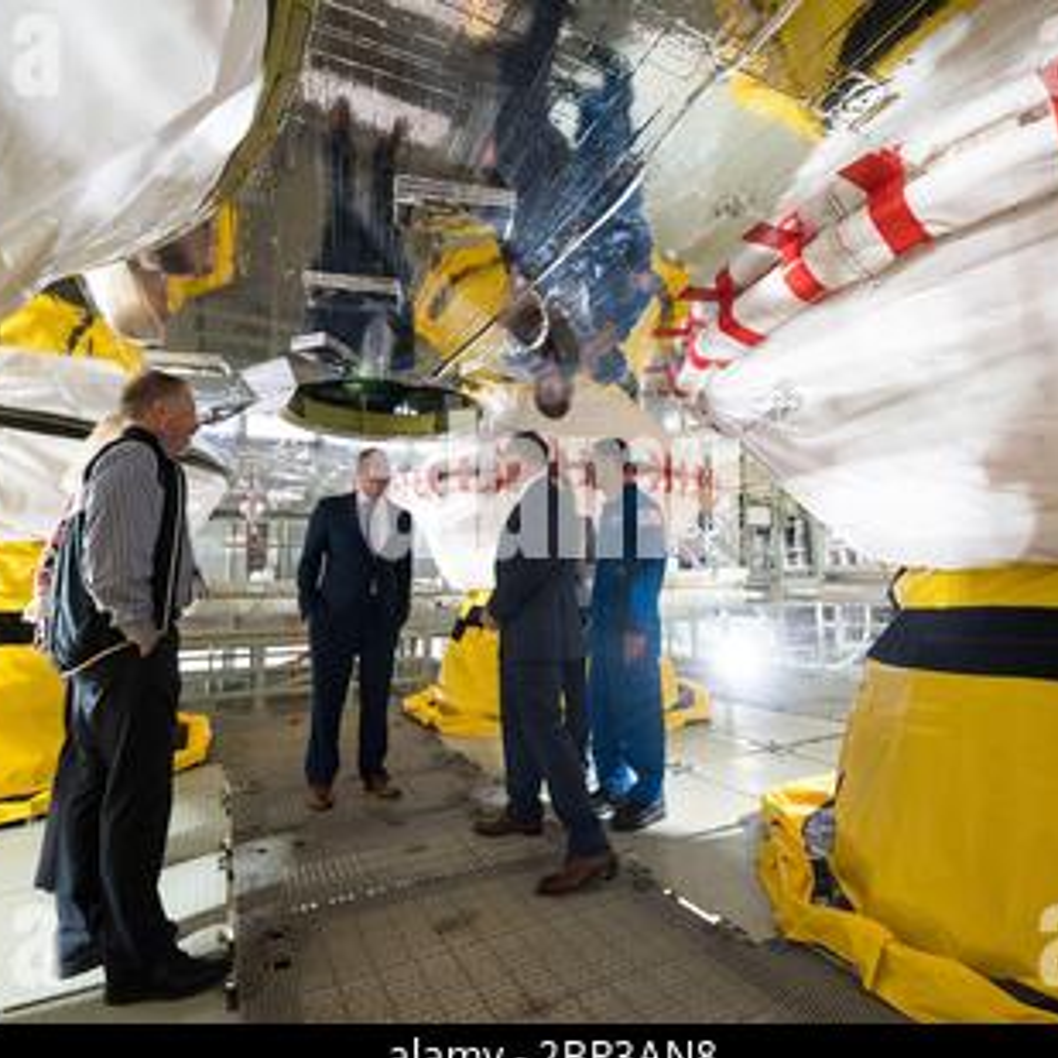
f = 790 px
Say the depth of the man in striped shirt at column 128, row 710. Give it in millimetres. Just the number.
2122
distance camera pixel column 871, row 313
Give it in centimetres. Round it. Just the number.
184
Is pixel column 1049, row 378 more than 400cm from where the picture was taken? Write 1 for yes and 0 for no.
0
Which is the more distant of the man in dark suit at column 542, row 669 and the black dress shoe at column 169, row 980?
man in dark suit
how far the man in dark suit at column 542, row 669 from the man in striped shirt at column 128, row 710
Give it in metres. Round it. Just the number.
1.34
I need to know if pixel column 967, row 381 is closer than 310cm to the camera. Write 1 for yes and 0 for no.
1
